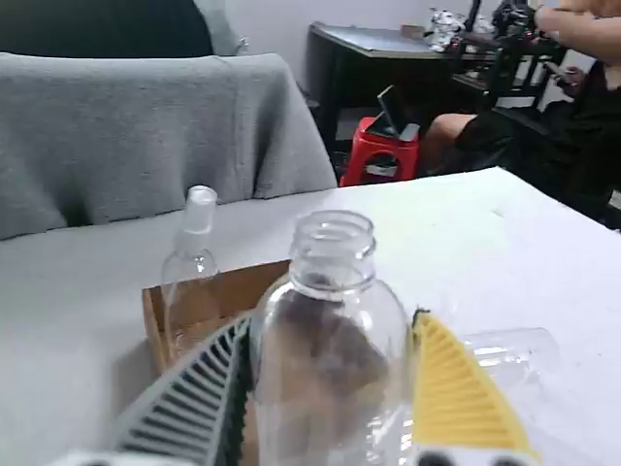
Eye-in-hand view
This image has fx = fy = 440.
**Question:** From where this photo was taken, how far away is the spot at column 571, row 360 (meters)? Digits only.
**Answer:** 0.398

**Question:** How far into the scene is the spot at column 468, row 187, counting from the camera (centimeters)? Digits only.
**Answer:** 69.6

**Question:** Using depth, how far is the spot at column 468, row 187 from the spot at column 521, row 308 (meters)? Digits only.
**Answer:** 0.286

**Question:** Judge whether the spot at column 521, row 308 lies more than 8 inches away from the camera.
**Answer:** yes

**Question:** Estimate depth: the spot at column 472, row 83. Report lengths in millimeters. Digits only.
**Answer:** 1822

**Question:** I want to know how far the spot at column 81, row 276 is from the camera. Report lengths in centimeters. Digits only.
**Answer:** 45.5

